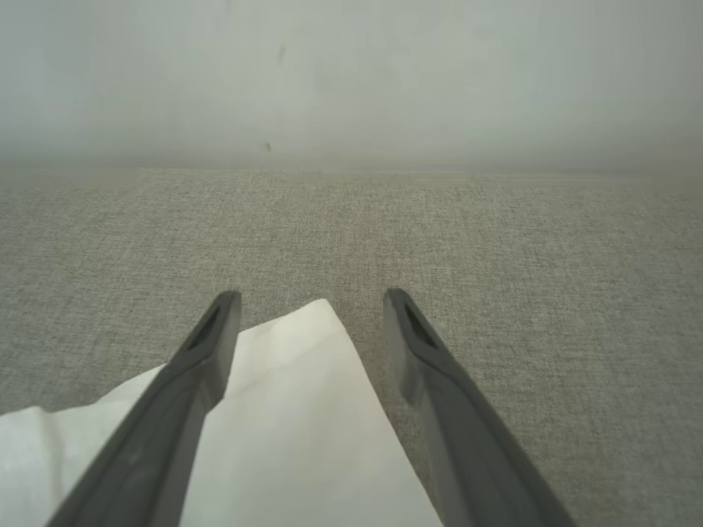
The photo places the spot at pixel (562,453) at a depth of 13.0 centimetres.
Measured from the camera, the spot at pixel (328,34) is 22.8 centimetres away.
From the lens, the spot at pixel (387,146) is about 30.4 centimetres away.
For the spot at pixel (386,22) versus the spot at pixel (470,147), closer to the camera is the spot at pixel (386,22).
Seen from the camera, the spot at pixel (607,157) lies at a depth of 32.4 centimetres.
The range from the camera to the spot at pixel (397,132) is 29.2 centimetres.
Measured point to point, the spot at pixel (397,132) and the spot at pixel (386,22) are 8.3 centimetres apart.
